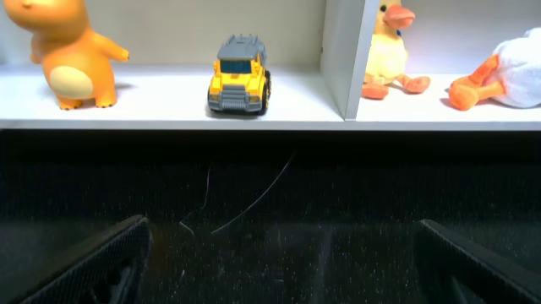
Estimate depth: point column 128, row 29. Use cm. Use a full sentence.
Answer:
Point column 128, row 29 has a depth from the camera of 43 centimetres.
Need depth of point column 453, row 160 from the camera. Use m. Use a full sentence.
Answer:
From where the picture was taken, point column 453, row 160 is about 0.40 metres away.
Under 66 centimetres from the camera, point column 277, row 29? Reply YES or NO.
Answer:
YES.
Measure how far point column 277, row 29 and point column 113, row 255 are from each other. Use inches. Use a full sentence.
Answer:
The direct distance between point column 277, row 29 and point column 113, row 255 works out to 16 inches.
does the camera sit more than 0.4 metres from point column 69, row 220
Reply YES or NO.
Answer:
NO.
